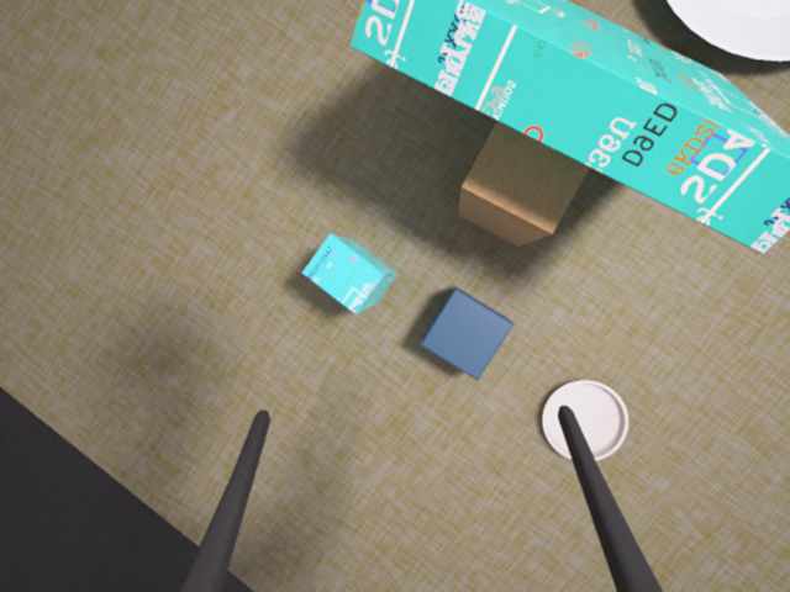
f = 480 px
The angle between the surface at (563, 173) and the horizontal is 0 deg.
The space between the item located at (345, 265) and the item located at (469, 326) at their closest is 0.04 m.
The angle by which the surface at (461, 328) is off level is 0 deg.
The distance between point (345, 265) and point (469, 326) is 0.09 m.
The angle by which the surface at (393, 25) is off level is 33 deg.
